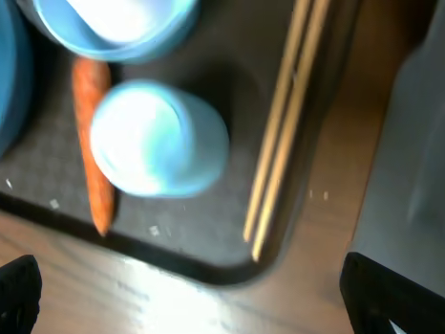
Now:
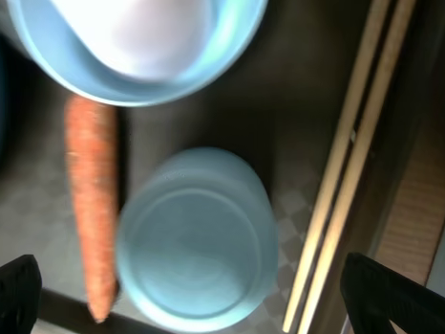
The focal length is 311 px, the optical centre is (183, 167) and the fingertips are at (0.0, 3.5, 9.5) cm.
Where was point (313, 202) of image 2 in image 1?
[262, 131]
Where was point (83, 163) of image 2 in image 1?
[85, 108]
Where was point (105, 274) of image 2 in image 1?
[104, 192]
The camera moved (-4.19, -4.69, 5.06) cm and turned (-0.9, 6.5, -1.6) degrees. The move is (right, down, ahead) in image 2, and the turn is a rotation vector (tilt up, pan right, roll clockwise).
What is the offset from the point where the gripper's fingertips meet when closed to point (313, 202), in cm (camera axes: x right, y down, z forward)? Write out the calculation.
Same point in image 1: (262, 131)
Lens distortion: small
Without the rotation = (262, 131) rotated by (0.9, -6.5, 1.6) degrees = (226, 129)
Disparity in x = 226 - 313 = -87 px
Pixels from centre = 226 - 183 = 43 px
Depth = (focal length · move right - pixels from centre · move ahead) / disparity = (311 · (-4.19) - 43 · 5.06) / (-87) = (-1303.09 - 217.58) / (-87) = -1520.67 / (-87) = 17.5 cm
Right of the camera = (x - centre x) · depth / focal length = (313 - 183) · 17.5 / 311 = 7.3 cm
Down from the camera = (y - centre y) · depth / focal length = (202 - 167) · 17.5 / 311 = 2.0 cm
From the fingertips = (right, down, depth) - fingertips = (7.3, 2.0, 17.5) - (0.0, 3.5, 9.5) = (7.3, -1.5, 8.0) cm
Would closing now pinch that exact spot? no
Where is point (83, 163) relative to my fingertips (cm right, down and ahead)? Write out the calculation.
Same point in image 1: (85, 108)
Lens distortion: small
Without the rotation = (85, 108) rotated by (0.9, -6.5, 1.6) degrees = (46, 97)
Disparity in y = 97 - 163 = -66 px
Pixels from centre = 97 - 167 = -70 px
Depth = (focal length · move down - pixels from centre · move ahead) / disparity = (311 · (-4.69) - (-70) · 5.06) / (-66) = (-1458.59 - (-354.2)) / (-66) = -1104.39 / (-66) = 16.7 cm
Right of the camera = (x - centre x) · depth / focal length = (83 - 183) · 16.7 / 311 = -5.4 cm
Down from the camera = (y - centre y) · depth / focal length = (163 - 167) · 16.7 / 311 = -0.2 cm
From the fingertips = (right, down, depth) - fingertips = (-5.4, -0.2, 16.7) - (0.0, 3.5, 9.5) = (-5.4, -3.7, 7.2) cm
Would closing now pinch that exact spot? no
